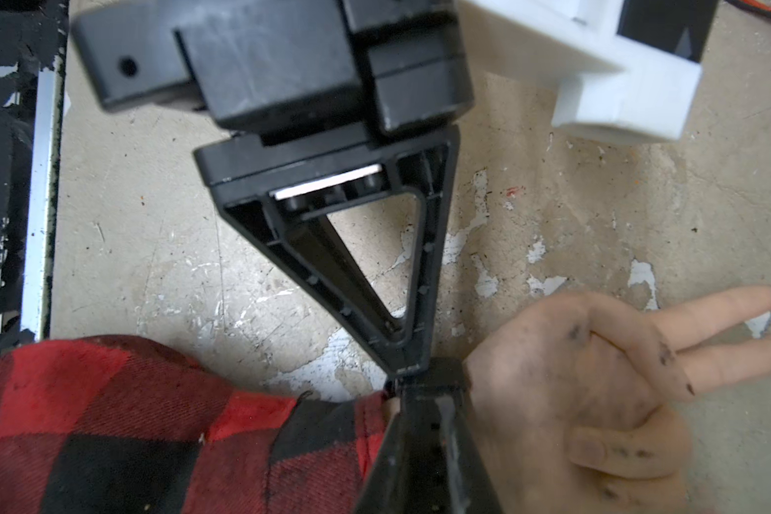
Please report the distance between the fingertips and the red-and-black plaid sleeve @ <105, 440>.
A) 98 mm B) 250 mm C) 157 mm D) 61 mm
A) 98 mm
